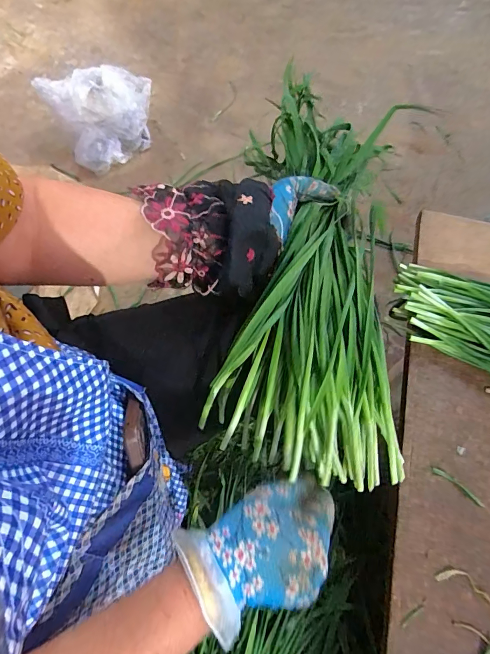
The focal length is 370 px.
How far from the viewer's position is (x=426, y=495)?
37.6 cm

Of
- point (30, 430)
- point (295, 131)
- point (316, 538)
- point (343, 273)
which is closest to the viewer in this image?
point (30, 430)

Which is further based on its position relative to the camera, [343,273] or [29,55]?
[29,55]

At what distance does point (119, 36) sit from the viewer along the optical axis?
122.9 centimetres

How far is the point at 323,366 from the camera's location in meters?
0.307

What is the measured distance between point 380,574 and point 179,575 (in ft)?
1.028

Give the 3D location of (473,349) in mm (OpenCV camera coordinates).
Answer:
(251, 25, 407)

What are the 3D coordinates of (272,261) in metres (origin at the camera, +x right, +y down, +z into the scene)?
(0.026, -0.063, 0.351)

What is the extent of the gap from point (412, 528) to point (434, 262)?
1.028ft

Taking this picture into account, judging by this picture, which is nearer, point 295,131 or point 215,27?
point 295,131

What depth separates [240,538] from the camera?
9.99 inches

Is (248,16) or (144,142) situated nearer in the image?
(144,142)

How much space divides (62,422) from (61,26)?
1.565m

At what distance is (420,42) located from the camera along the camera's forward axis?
3.701 feet

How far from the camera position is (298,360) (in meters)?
0.320

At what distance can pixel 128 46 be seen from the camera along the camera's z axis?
121.8 cm

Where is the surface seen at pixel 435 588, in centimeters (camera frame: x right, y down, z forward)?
(17.9, 24.5, 34.7)

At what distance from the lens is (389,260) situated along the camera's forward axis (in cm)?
92.2

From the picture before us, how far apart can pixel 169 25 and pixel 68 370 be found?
4.820 feet

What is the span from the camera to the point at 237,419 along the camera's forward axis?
0.335m

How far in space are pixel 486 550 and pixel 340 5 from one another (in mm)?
1585

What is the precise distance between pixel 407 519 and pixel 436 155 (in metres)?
0.982

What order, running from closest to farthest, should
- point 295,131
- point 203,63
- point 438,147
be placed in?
1. point 295,131
2. point 438,147
3. point 203,63
